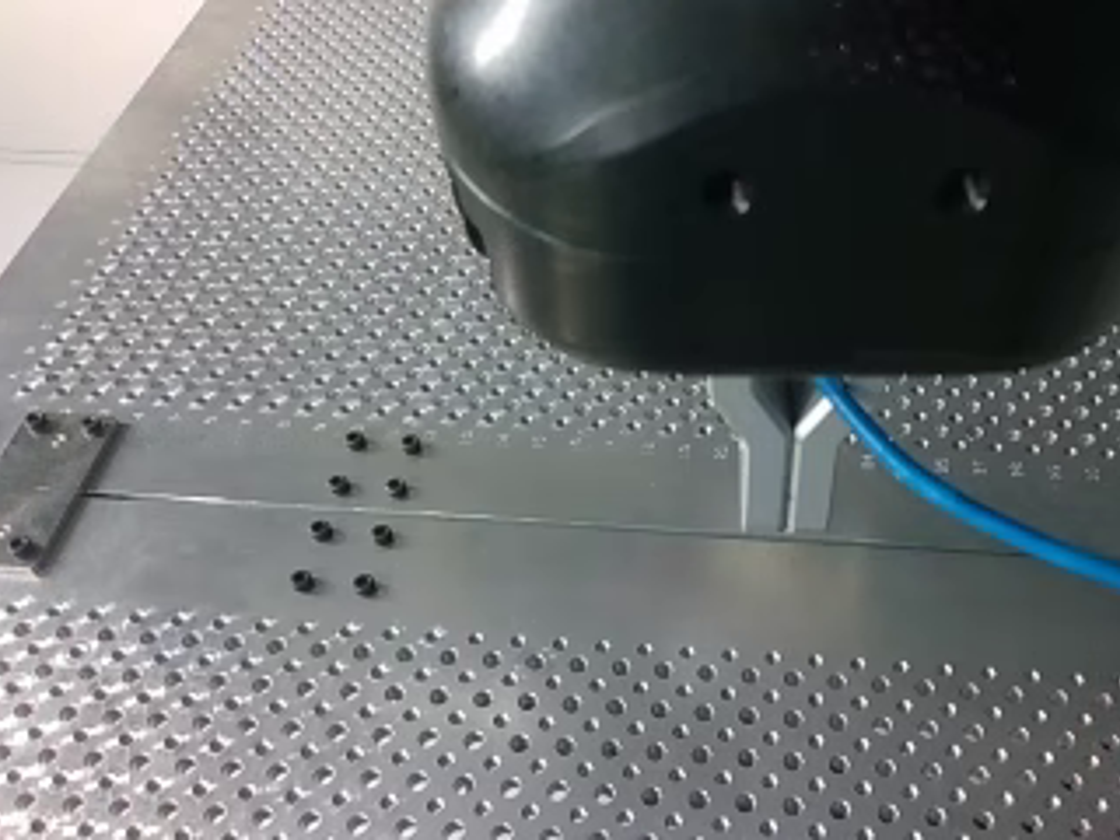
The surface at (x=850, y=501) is 0.000 m above the tabletop.
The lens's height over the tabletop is 0.439 m.
